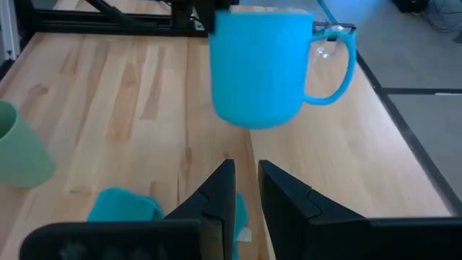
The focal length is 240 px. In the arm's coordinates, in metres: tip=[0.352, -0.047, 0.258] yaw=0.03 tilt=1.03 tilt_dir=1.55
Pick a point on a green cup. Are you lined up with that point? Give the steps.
Green cup: pixel (26, 162)
Spot straight below the gripper: below the image
Error right in the image ≈ -0.273 m
Error up in the image ≈ 0.108 m
Image right, in the arm's axes = (cos(yaw), sin(yaw)) = (cos(0.03), sin(0.03)) = (1.000, 0.030)
Image up, in the arm's axes = (-sin(yaw), cos(yaw)) = (-0.030, 1.000)
Move = error right × image right + error up × image up = -0.273 × (1.000, 0.030) + 0.108 × (-0.030, 1.000) = (-0.276, 0.100) m
Target = tip + move = (0.352, -0.047) + (-0.276, 0.100) = (0.076, 0.053) m
Length of the move = √((-0.276)² + 0.100²) = 0.294 m
Lined up (within 0.02 m)? 0.294 ≥ 0.02, so no
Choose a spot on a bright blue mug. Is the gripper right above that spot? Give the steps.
Bright blue mug: pixel (260, 40)
Spot straight below the gripper: below the image
Error right in the image ≈ 0.009 m
Error up in the image ≈ 0.092 m
Image right, in the arm's axes = (cos(yaw), sin(yaw)) = (cos(0.03), sin(0.03)) = (1.000, 0.030)
Image up, in the arm's axes = (-sin(yaw), cos(yaw)) = (-0.030, 1.000)
Move = error right × image right + error up × image up = 0.009 × (1.000, 0.030) + 0.092 × (-0.030, 1.000) = (0.006, 0.092) m
Target = tip + move = (0.352, -0.047) + (0.006, 0.092) = (0.358, 0.045) m
Length of the move = √(0.006² + 0.092²) = 0.092 m
Lined up (within 0.02 m)? 0.092 ≥ 0.02, so no
